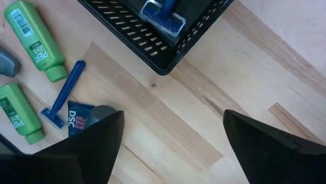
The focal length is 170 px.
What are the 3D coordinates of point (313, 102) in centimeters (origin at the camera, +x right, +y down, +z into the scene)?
(15.0, 1.0, 16.3)

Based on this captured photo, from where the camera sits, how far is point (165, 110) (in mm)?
209

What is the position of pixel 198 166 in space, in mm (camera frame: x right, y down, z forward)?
(49, 99, 221)

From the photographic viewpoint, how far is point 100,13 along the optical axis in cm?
13.8

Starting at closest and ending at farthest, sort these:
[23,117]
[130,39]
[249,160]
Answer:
[249,160], [130,39], [23,117]

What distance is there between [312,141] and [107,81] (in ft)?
0.800

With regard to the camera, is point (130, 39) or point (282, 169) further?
point (130, 39)

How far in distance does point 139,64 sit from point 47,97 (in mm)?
164

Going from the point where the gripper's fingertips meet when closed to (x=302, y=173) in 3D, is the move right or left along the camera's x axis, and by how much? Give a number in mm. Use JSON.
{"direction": "right", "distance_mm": 40}

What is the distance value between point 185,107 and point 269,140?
128 mm

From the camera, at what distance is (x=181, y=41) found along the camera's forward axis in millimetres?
170

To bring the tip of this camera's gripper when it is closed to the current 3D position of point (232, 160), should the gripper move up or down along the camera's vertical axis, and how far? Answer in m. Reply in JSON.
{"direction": "down", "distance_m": 0.067}

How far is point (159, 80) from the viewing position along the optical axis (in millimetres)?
199

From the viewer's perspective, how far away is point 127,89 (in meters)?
0.214

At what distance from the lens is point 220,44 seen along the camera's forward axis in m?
0.169

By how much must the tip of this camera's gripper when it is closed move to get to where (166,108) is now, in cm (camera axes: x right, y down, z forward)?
(-0.5, 0.3, 9.8)

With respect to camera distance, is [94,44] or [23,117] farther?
[23,117]

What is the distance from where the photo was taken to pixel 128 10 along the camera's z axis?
0.576ft

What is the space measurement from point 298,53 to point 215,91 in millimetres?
83

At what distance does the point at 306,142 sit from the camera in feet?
0.221

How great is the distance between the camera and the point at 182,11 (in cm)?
16.5

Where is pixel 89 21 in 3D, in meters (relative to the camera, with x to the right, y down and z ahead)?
(-0.087, -0.084, 0.198)

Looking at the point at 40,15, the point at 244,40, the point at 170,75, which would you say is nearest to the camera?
the point at 244,40

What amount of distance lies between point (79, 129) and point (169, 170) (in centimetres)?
14.2

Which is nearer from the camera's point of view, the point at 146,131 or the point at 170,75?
the point at 170,75

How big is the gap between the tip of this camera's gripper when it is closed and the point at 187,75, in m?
0.089

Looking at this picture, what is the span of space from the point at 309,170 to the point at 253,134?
0.089 feet
